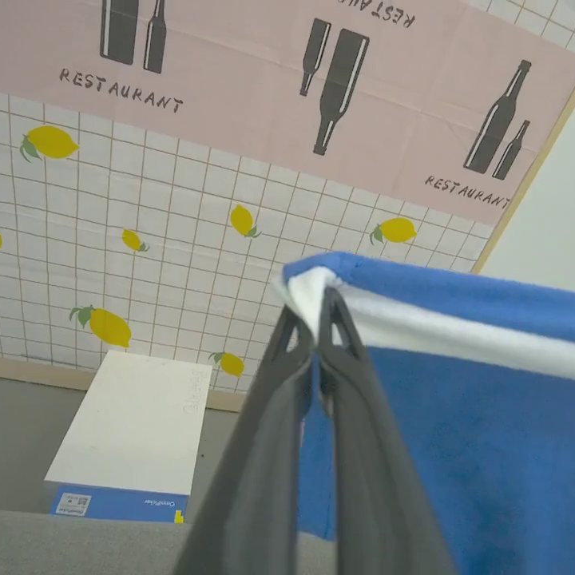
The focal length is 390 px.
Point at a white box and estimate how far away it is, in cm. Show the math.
Pixel: (133, 422)
Endpoints: (68, 429), (197, 451)
Span in the image = sqrt((197 - 68)^2 + (451 - 429)^2) = 131 px
Real span ≈ 21.6 cm
Distance = focal length * real span / span in the image = 390 * 21.6 / 131 = 64.3 cm
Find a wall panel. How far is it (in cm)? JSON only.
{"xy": [29, 239], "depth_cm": 66.0}
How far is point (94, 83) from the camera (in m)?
0.546
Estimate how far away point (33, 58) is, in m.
0.523
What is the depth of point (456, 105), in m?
0.614
